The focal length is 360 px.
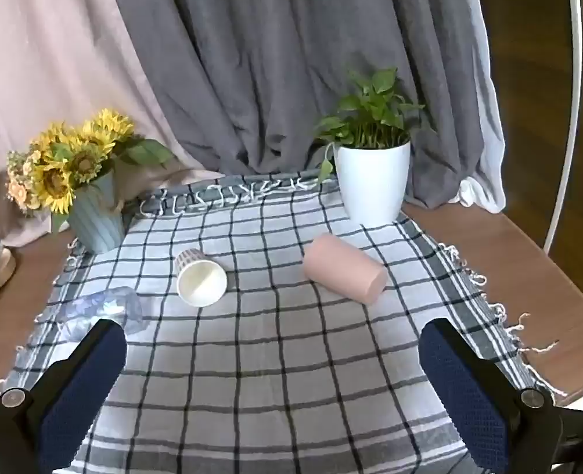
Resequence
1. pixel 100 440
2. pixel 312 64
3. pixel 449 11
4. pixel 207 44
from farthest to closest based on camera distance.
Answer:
pixel 312 64
pixel 207 44
pixel 449 11
pixel 100 440

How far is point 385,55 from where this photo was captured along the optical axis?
57.4cm

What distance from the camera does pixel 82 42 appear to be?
21.37 inches

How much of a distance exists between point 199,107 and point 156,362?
0.488 meters

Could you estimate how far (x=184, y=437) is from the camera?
0.334m

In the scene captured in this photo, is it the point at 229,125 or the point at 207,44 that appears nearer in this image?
the point at 207,44

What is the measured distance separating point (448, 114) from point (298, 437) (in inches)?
21.73

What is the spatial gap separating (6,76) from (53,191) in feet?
1.079

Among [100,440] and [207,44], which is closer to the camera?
[100,440]

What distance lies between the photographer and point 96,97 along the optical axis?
625 millimetres

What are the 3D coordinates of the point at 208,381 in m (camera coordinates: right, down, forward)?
(-0.098, 0.175, 0.399)

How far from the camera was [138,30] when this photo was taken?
0.587 metres

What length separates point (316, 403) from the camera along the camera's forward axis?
363mm

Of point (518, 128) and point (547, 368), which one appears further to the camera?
point (518, 128)

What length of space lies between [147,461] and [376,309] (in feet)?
1.132

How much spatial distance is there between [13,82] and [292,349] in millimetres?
759

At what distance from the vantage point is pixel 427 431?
1.017 ft

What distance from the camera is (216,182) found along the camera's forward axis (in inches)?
30.49

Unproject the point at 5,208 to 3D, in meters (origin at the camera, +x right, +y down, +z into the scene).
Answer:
(-0.753, -0.064, 0.721)

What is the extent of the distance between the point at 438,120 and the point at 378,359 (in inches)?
16.81

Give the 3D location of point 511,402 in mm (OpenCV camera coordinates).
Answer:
(52, 39, 66)

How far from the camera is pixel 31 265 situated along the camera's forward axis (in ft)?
2.168

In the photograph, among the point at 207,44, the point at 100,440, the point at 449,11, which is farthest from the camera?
the point at 207,44
